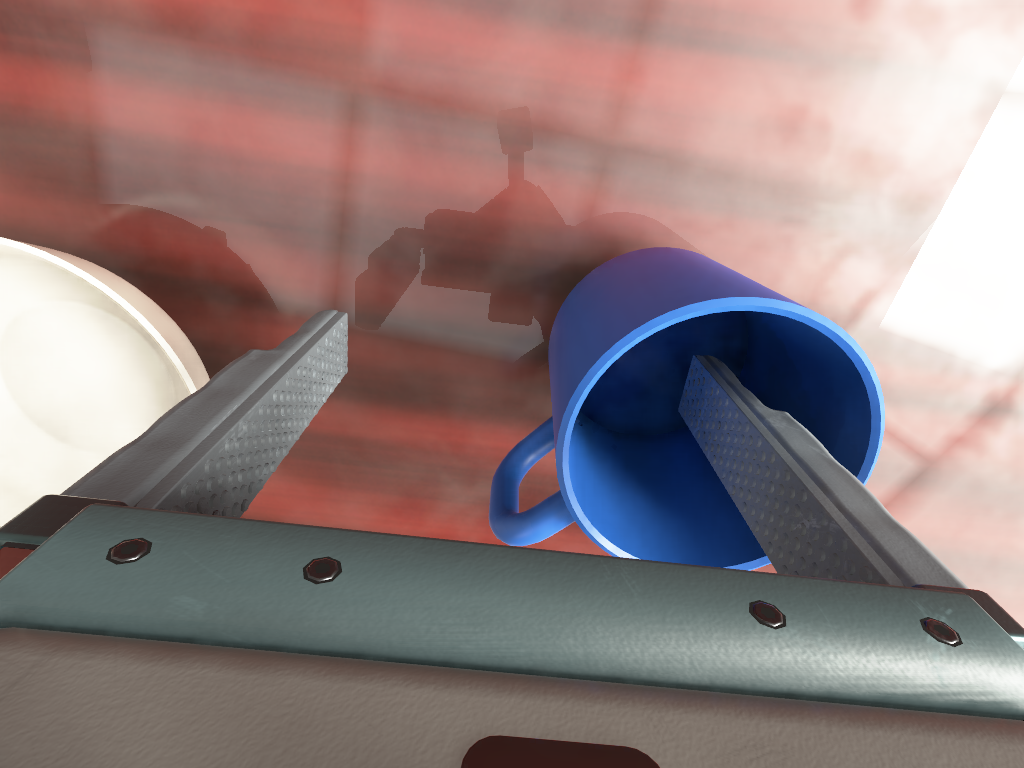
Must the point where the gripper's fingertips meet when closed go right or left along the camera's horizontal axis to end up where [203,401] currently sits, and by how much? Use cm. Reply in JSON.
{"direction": "left", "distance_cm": 7.4}

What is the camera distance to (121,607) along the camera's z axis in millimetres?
61

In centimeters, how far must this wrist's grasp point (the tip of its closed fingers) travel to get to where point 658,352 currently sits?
6.1

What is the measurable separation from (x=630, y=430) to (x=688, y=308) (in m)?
0.113

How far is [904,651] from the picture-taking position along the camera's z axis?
0.070 m

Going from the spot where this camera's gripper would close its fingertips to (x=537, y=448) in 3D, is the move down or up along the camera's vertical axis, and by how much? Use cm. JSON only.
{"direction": "down", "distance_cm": 3.4}

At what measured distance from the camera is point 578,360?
0.156m

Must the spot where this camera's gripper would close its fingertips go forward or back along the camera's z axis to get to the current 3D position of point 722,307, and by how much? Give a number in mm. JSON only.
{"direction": "back", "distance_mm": 74}

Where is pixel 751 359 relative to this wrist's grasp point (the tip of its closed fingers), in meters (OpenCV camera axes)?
(0.094, -0.002, 0.013)

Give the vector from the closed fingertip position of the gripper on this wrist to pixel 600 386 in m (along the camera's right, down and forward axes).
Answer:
(0.035, 0.009, 0.024)

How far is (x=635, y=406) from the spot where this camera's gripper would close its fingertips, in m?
0.060

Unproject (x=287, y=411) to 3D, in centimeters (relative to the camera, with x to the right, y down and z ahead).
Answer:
(-6.2, 0.8, 15.0)

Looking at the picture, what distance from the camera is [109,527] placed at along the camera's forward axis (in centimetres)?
7.2

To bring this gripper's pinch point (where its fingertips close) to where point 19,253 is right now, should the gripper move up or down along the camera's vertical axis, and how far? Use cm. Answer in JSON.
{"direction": "up", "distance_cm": 3.8}

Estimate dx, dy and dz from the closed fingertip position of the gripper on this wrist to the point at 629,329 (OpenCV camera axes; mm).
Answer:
(28, -6, -68)

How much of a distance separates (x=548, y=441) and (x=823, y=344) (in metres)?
0.104

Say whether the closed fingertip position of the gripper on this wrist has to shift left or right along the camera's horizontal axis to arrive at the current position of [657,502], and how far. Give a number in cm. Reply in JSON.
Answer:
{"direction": "right", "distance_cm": 5.0}

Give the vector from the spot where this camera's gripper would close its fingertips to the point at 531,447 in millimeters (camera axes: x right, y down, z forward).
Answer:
(5, 34, 12)

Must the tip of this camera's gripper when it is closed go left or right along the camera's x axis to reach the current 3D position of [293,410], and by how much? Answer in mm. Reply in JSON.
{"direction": "left", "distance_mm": 64}

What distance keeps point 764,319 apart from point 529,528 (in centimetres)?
11.3
